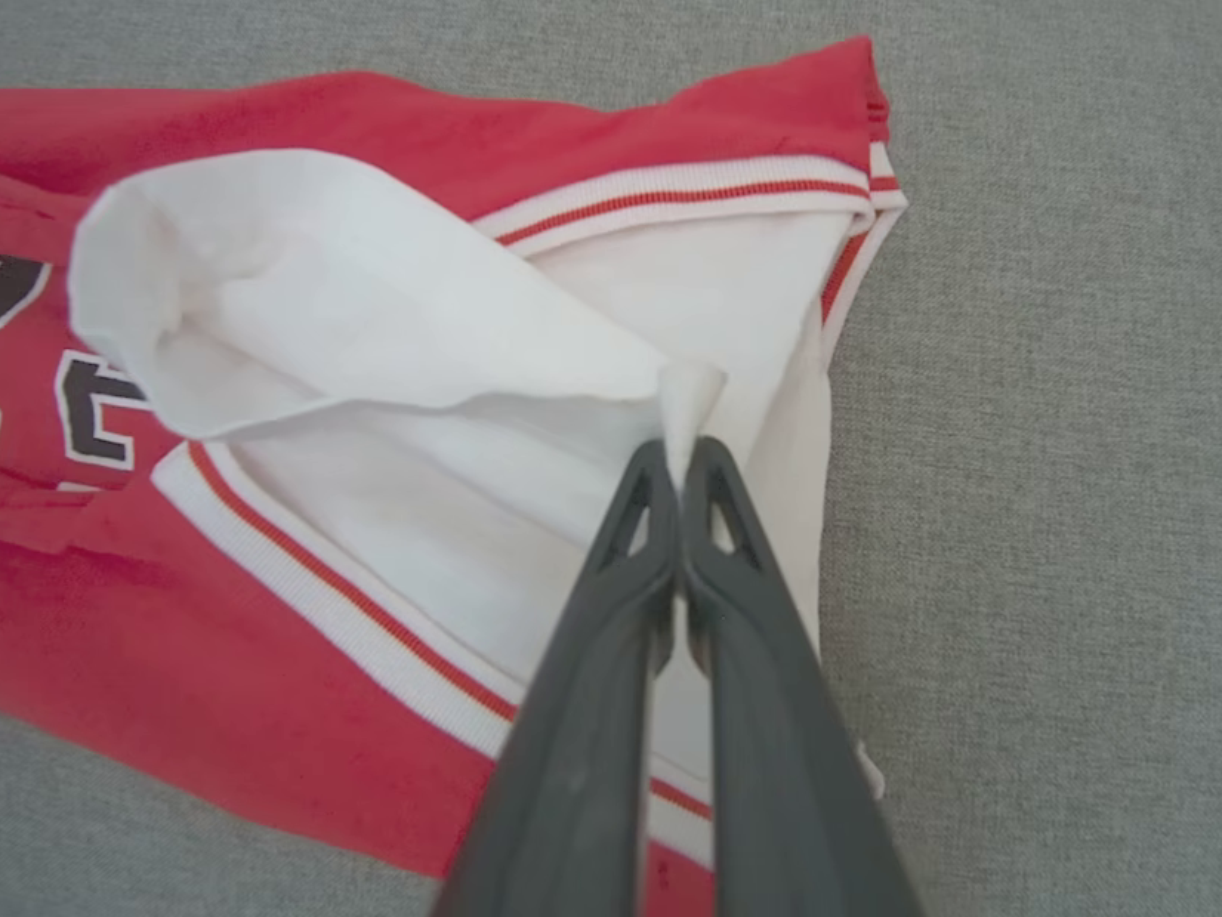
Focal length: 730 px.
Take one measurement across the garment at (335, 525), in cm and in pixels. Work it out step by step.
Physical size ≈ 18.4 cm
Edges: (314, 79), (351, 846)
Size in the image = √((351 - 314)² + (846 - 79)²) = 768 px
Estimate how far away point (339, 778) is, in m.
0.155
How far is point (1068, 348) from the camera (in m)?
0.180
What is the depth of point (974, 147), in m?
0.195
